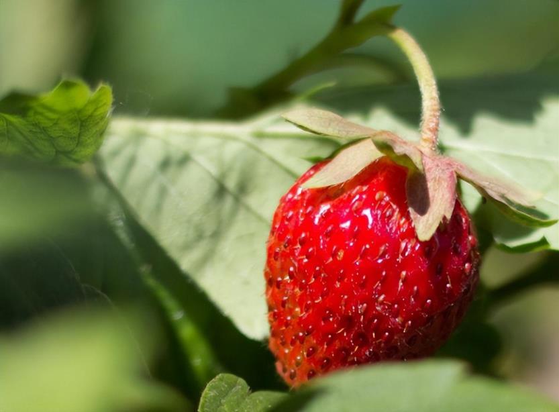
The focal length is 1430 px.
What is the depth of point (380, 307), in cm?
17.7
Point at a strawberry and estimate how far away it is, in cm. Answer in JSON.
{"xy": [374, 243], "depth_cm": 17.6}
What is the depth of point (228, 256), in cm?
20.0
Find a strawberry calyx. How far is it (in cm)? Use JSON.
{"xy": [413, 157], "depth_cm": 17.5}
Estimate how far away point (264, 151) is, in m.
0.209
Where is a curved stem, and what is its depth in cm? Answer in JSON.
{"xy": [424, 87], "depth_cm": 18.9}
